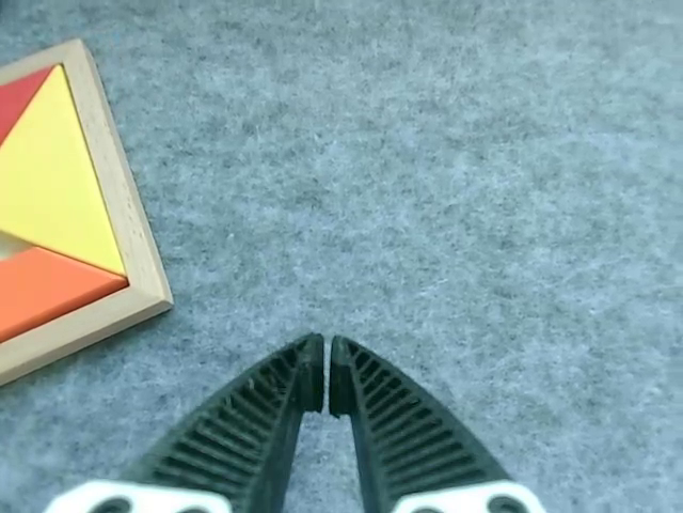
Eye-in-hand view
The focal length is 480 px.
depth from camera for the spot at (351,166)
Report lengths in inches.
About 7.0 inches.
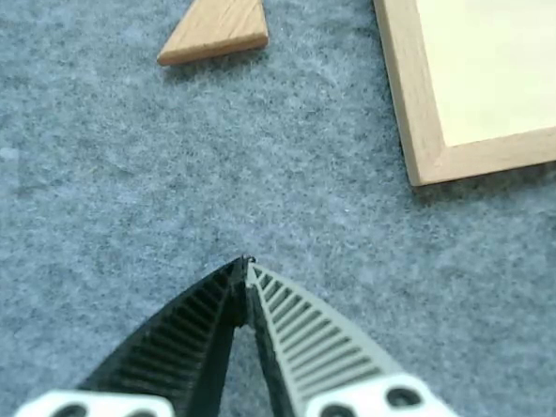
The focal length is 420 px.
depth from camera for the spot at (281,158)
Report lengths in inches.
About 5.3 inches.
